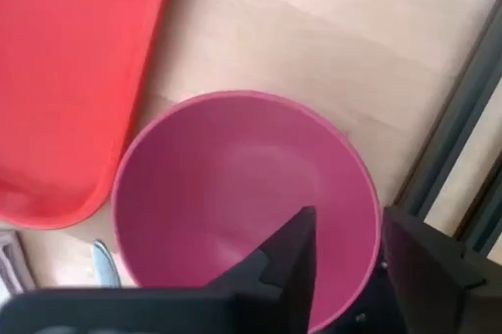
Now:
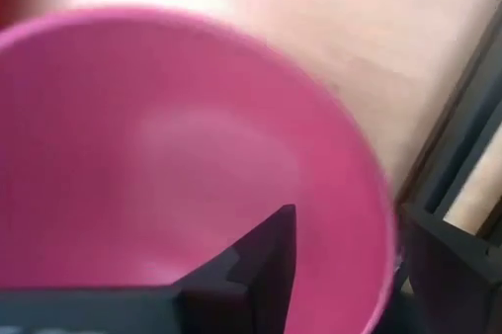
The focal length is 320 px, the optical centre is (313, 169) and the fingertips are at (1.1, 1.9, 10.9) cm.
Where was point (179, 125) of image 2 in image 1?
[246, 157]
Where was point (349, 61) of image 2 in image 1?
[359, 117]
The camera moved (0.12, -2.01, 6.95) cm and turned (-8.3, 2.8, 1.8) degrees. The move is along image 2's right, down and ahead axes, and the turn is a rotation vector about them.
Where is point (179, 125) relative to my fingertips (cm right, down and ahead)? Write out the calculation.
Same point in image 1: (246, 157)
Lens distortion: small
Corrected for the turn = (246, 157) rotated by (8.3, -2.8, -1.8) degrees = (227, 112)
Parallax in x = 227 - 179 = 48 px
Pixels from centre = 227 - 313 = -86 px
Depth = (focal length · move right - pixels from centre · move ahead) / parallax = (320 · 0.12 - (-86) · 6.95) / 48 = (38.4 - (-597.7)) / 48 = 636.1 / 48 = 13.3 cm
Right of the camera = (x - centre x) · depth / focal length = (179 - 313) · 13.3 / 320 = -5.6 cm
Down from the camera = (y - centre y) · depth / focal length = (125 - 169) · 13.3 / 320 = -1.8 cm
Offset = (right, down, depth) - fingertips = (-5.6, -1.8, 13.3) - (1.1, 1.9, 10.9) = (-6.7, -3.7, 2.4) cm
Between the fingers? no
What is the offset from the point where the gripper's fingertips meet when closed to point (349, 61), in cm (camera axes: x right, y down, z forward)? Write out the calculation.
Same point in image 1: (359, 117)
Lens distortion: small
Corrected for the turn = (359, 117) rotated by (8.3, -2.8, -1.8) degrees = (342, 67)
Parallax in x = 342 - 349 = -7 px, too small to triangulate
Depth by eye ≈ 14.8 cm
Right of the camera = (x - centre x) · depth / focal length = (349 - 313) · 14.8 / 320 = 1.7 cm
Down from the camera = (y - centre y) · depth / focal length = (61 - 169) · 14.8 / 320 = -5.0 cm
Offset = (right, down, depth) - fingertips = (1.7, -5.0, 14.8) - (1.1, 1.9, 10.9) = (0.6, -6.9, 3.9) cm
Between the fingers? no
